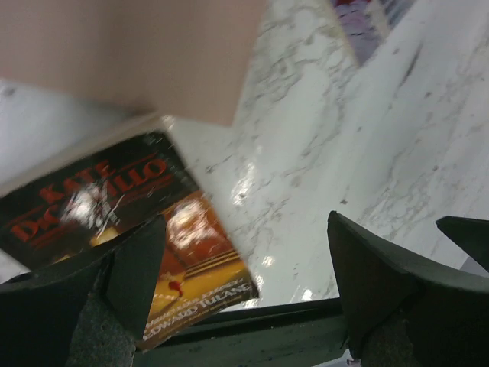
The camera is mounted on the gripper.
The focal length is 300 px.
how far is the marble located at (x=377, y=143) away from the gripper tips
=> 0.240 m
